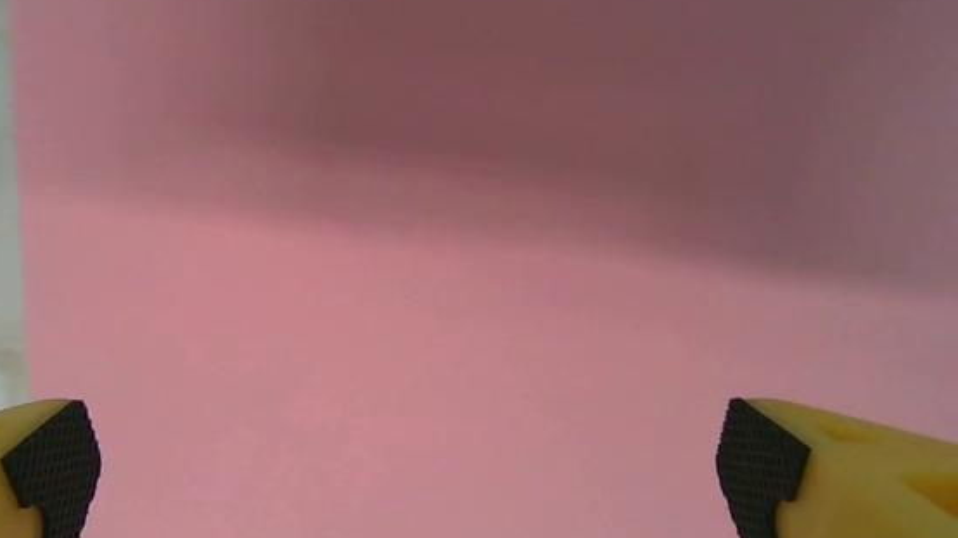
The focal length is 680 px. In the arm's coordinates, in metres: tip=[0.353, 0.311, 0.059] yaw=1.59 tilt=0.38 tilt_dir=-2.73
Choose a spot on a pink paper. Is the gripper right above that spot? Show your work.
Pink paper: at (452, 163)
Where the gripper would land: (442, 323)
Gap right in the picture: about 0.003 m
Gap up in the picture: about 0.033 m
Picture right, in the arm's axes = (cos(yaw), sin(yaw)) = (cos(1.59), sin(1.59)) = (-0.019, 1.000)
Picture up, in the arm's axes = (-sin(yaw), cos(yaw)) = (-1.000, -0.019)
Move = gap right * picture right + gap up * picture up = 0.003 * (-0.019, 1.000) + 0.033 * (-1.000, -0.019) = (-0.033, 0.002) m
Goal = tip + move = (0.353, 0.311) + (-0.033, 0.002) = (0.320, 0.313) m
Distance to move = sqrt((-0.033)^2 + 0.002^2) = 0.033 m
Lined up (within 0.02 m)? 0.033 >= 0.02, so no
